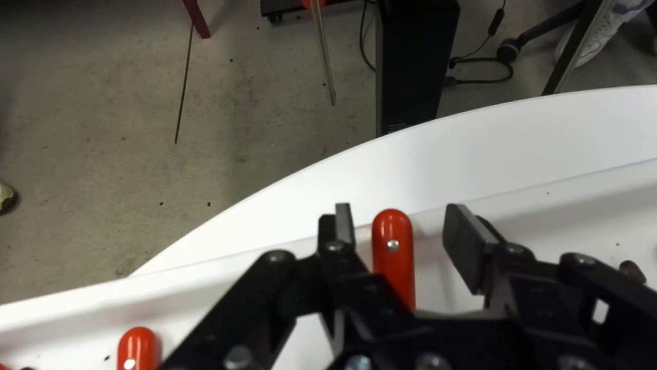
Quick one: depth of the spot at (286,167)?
105.3 cm
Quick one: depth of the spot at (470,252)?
14.5 cm
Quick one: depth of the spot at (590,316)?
11.9 cm
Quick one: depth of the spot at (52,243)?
103.3 cm
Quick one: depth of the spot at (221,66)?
120.7 cm
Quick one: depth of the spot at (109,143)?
114.0 cm
